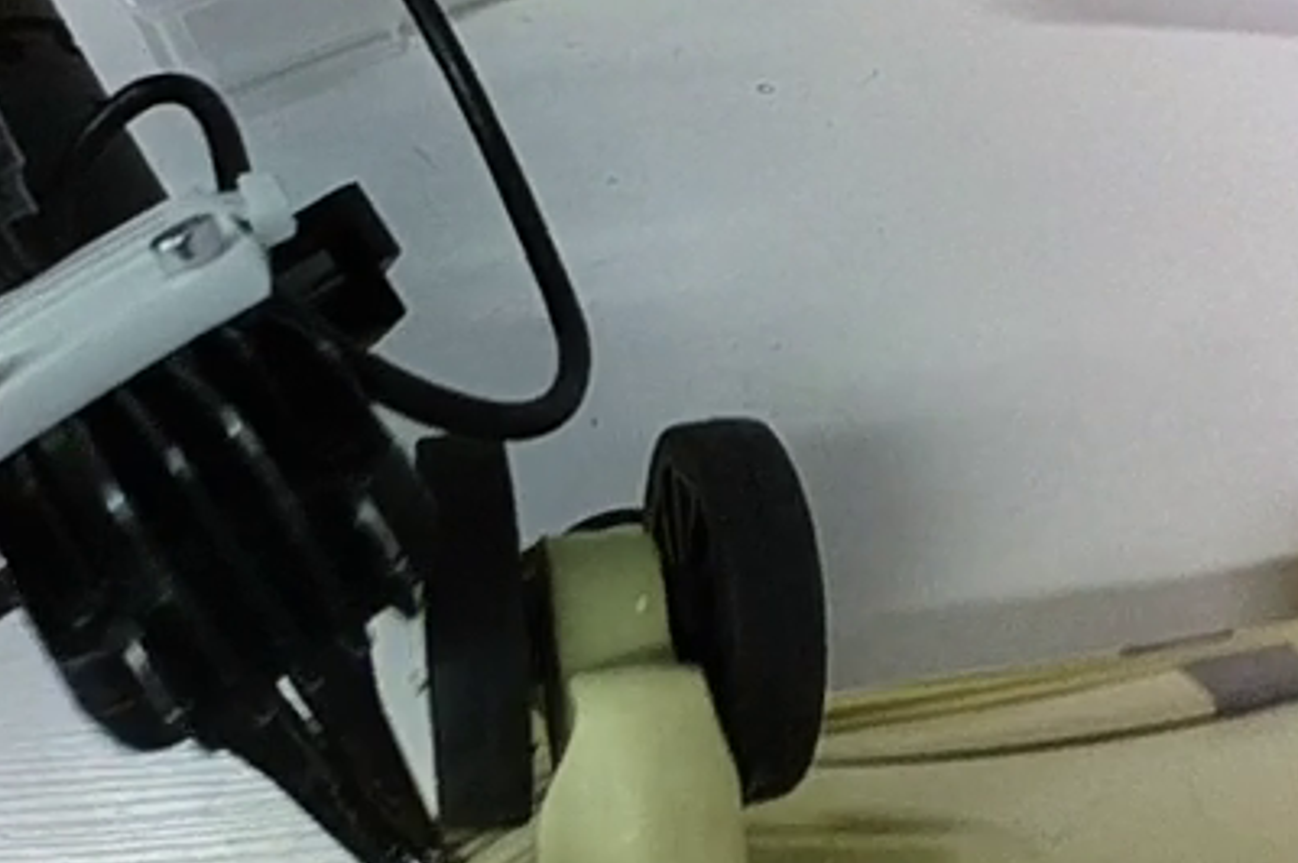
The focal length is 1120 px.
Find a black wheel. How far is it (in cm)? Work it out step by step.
Location: (728, 517)
Opposite edges: (673, 625), (822, 592)
Size in the image = √((822 − 673)² + (625 − 592)²) = 153 px
True size ≈ 1.9 cm
Depth = focal length × true size / size in the image = 1120 × 1.9 / 153 = 13.9 cm
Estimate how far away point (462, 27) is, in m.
0.363
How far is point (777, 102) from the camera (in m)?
0.358
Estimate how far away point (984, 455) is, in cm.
32.9
